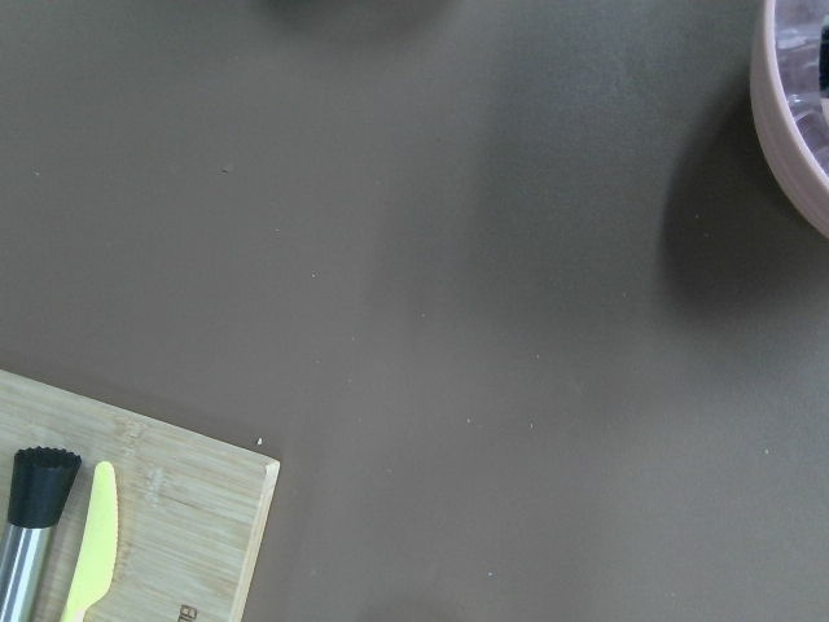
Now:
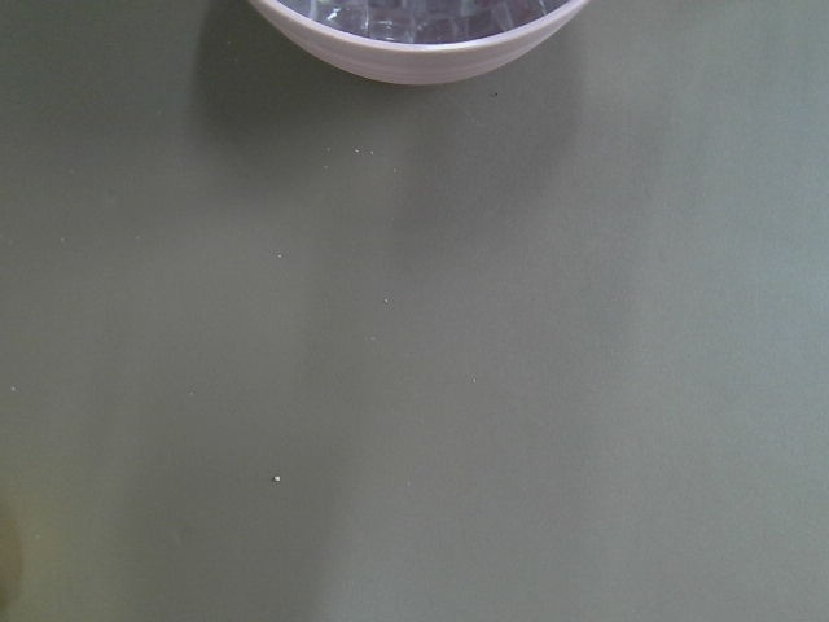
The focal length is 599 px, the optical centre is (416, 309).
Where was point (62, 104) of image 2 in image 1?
[524, 287]
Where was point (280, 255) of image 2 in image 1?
[766, 451]
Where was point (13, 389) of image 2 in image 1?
[491, 574]
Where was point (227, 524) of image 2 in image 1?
out of view
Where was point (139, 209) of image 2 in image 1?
[608, 396]
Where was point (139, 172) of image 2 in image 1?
[606, 358]
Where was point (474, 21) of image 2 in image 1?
out of view
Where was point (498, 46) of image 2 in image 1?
out of view
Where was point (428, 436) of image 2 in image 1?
out of view
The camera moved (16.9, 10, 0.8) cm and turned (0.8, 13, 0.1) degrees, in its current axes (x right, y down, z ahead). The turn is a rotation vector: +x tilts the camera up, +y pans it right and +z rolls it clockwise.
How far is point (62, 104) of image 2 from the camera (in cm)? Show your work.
In image 1: (524, 287)
Lens distortion: small
Without the rotation = (524, 287) rotated by (-0.8, -13, -0.1) degrees = (387, 296)
Shift in x = 387 − 62 = 325 px
Pixels from centre = 387 − 416 = -29 px
Depth = (focal length × move right − pixels from centre × move ahead) ÷ shift = (599 × 16.9 − (-29) × 0.8) ÷ 325 = (10123.1 − (-23.2)) ÷ 325 = 10146.3 ÷ 325 = 31.2 cm
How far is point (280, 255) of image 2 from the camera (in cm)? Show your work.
In image 1: (766, 451)
Lens distortion: small
Without the rotation = (766, 451) rotated by (-0.8, -13, -0.1) degrees = (604, 445)
Shift in x = 604 − 280 = 324 px
Pixels from centre = 604 − 416 = 188 px
Depth = (focal length × move right − pixels from centre × move ahead) ÷ shift = (599 × 16.9 − 188 × 0.8) ÷ 324 = (10123.1 − 150.4) ÷ 324 = 9972.7 ÷ 324 = 30.8 cm
